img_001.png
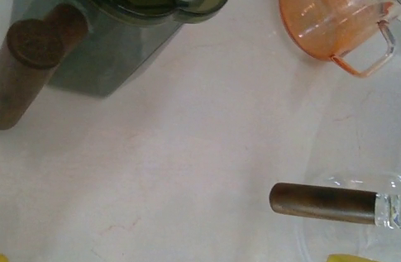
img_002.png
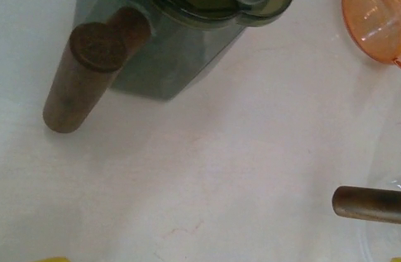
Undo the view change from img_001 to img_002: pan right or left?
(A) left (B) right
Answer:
B
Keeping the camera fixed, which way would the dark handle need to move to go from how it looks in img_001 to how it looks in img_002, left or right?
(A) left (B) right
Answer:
B
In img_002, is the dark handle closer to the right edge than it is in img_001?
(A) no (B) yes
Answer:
B
